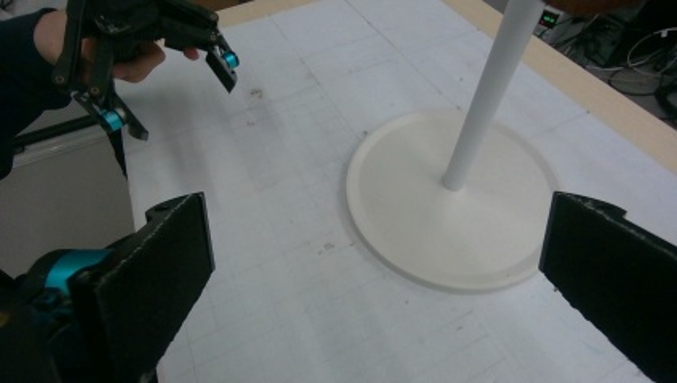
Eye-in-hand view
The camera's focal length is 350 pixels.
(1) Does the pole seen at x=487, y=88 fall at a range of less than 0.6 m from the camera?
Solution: Yes.
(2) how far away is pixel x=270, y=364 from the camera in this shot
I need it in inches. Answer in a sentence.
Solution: In this image, the depth of pixel x=270, y=364 is roughly 10 in.
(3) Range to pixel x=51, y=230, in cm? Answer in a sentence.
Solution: From where the picture was taken, pixel x=51, y=230 is about 109 cm away.
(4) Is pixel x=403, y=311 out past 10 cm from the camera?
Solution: Yes.
